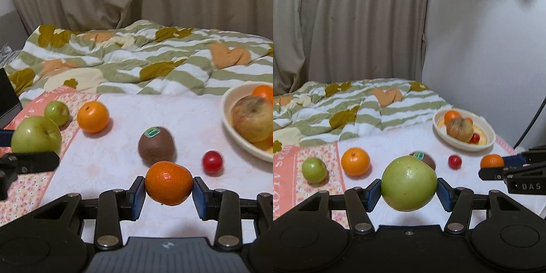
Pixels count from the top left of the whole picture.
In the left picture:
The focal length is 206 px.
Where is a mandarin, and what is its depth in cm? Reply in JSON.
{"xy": [169, 182], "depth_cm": 13.0}
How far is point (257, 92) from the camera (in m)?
0.347
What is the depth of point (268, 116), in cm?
27.1
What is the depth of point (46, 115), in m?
0.349
